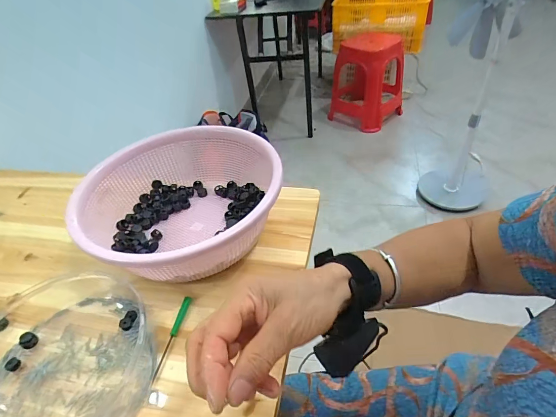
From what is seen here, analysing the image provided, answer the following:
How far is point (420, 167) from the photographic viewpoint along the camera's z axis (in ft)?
5.831

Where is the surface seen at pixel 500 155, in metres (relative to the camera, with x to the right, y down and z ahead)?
(1.275, -0.306, 1.858)

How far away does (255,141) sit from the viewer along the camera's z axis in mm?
499

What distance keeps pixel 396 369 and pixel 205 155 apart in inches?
19.34

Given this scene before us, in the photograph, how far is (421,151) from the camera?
187.8 cm

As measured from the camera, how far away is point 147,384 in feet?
1.127

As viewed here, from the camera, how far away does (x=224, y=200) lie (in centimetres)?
55.0

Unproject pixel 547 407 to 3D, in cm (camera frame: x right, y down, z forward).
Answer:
(17.1, 12.7, 20.6)

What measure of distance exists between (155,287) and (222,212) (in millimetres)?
152

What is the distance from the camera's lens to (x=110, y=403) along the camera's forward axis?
0.331 meters

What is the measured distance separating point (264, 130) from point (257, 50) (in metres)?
0.501

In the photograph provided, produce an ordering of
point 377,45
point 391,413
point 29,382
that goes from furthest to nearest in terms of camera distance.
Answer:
point 377,45, point 391,413, point 29,382

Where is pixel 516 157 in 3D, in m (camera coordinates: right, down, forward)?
(1.414, -0.305, 1.921)

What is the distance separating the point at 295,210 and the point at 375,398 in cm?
33.1

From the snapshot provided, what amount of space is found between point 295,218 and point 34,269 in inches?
15.72

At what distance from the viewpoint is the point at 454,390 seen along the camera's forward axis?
0.447 meters

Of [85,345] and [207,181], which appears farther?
[207,181]

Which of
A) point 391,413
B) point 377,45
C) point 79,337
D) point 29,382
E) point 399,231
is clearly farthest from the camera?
point 377,45

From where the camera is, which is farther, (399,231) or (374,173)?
(374,173)

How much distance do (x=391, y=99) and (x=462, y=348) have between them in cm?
216.5

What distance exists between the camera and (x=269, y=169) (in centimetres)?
49.7

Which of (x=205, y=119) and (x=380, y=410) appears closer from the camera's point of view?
(x=380, y=410)

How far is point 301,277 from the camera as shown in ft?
0.825
